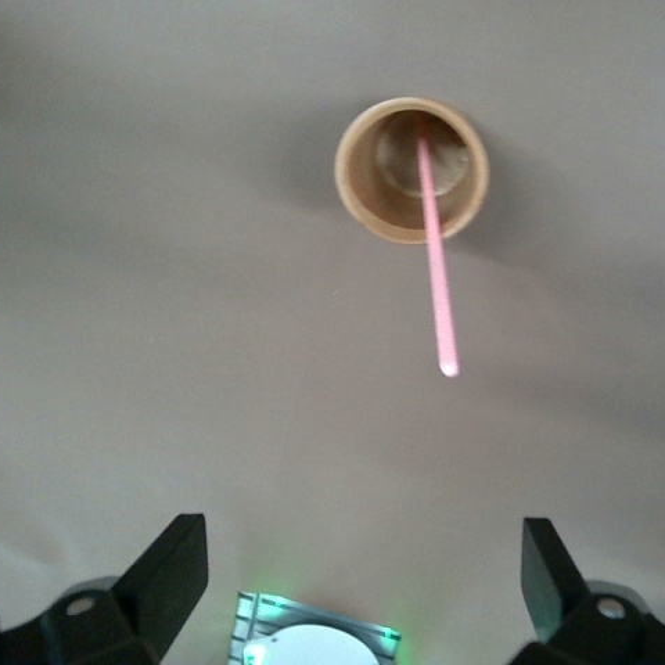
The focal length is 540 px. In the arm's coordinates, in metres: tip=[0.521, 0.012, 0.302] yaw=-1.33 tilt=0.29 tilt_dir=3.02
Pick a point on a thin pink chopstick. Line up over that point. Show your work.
Thin pink chopstick: pixel (446, 345)
Spot straight below the gripper: (425, 267)
Offset right in the picture ≈ 0.021 m
Offset up in the picture ≈ 0.018 m (measured in the arm's xy plane; from this camera angle, the point appears below the landing spot)
Picture right, in the arm's axes = (cos(yaw), sin(yaw)) = (cos(-1.33), sin(-1.33)) = (0.238, -0.971)
Picture up, in the arm's axes = (-sin(yaw), cos(yaw)) = (0.971, 0.238)
Move = offset right * picture right + offset up * picture up = 0.021 * (0.238, -0.971) + 0.018 * (0.971, 0.238) = (0.022, -0.016) m
Target = tip + move = (0.521, 0.012) + (0.022, -0.016) = (0.543, -0.004) m
Distance to move = sqrt(0.022^2 + (-0.016)^2) = 0.027 m
Lined up to begin with (within 0.02 m)? 0.027 >= 0.02, so no
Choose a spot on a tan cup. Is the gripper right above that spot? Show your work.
Tan cup: pixel (376, 165)
Spot straight below the gripper: (425, 267)
Offset right in the picture ≈ -0.034 m
Offset up in the picture ≈ 0.085 m
Picture right, in the arm's axes = (cos(yaw), sin(yaw)) = (cos(-1.33), sin(-1.33)) = (0.238, -0.971)
Picture up, in the arm's axes = (-sin(yaw), cos(yaw)) = (0.971, 0.238)
Move = offset right * picture right + offset up * picture up = -0.034 * (0.238, -0.971) + 0.085 * (0.971, 0.238) = (0.074, 0.053) m
Target = tip + move = (0.521, 0.012) + (0.074, 0.053) = (0.595, 0.065) m
Distance to move = sqrt(0.074^2 + 0.053^2) = 0.091 m
Lined up (within 0.02 m)? 0.091 >= 0.02, so no
